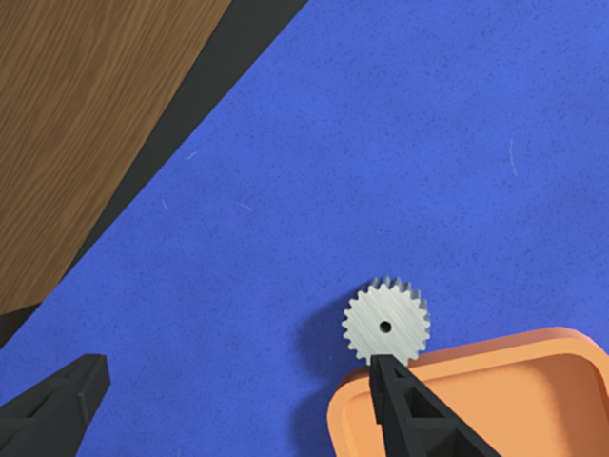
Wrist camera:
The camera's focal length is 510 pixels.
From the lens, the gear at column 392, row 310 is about 9.4 inches away.
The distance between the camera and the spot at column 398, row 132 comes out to 9.9 inches.
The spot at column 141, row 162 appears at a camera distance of 11.2 inches.
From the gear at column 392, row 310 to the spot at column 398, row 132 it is 3.5 inches.
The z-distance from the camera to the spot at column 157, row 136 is 11.1 inches.
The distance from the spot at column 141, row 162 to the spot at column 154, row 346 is 4.2 inches.
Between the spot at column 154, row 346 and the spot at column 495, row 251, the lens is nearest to the spot at column 495, row 251.
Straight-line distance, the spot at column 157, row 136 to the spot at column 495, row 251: 7.4 inches.
